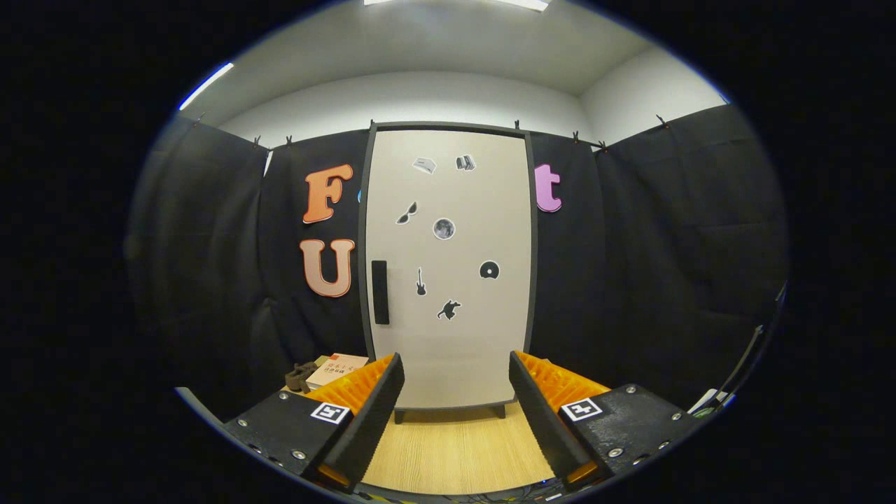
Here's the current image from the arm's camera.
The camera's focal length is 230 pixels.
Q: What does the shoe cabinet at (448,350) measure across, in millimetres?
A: about 324 mm
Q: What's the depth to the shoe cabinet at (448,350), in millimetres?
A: about 418 mm
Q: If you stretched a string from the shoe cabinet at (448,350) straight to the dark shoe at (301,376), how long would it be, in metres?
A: about 0.619 m
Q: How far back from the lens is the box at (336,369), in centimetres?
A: about 61.6 cm
